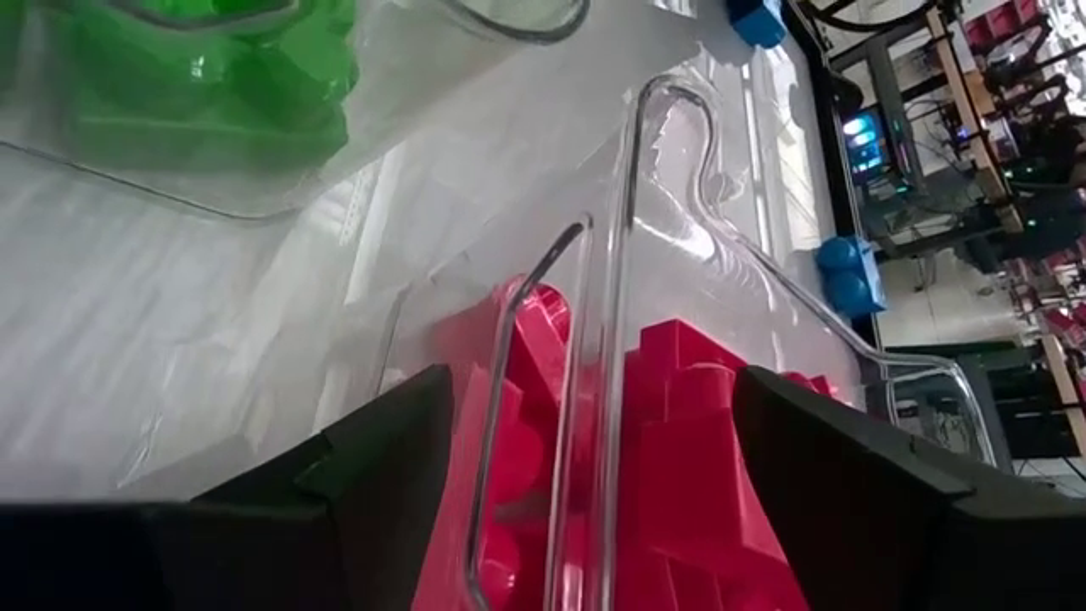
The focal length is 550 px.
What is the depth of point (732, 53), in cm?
49.3
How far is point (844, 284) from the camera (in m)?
0.470
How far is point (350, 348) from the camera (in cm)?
17.0
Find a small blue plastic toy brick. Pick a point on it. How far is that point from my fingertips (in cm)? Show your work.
Where the fingertips would meet: pixel (596, 400), depth: about 10.9 cm
Small blue plastic toy brick: pixel (759, 31), depth: about 52.0 cm
Ahead = object depth - fingertip depth = 52.0 - 10.9 = 41.1 cm
Right of the fingertips: about 19.7 cm
Down from the fingertips: about -28.3 cm
Distance = sqrt(ahead^2 + right^2 + down^2) = sqrt(41.1^2 + 19.7^2 + (-28.3)^2) = 53.6 cm
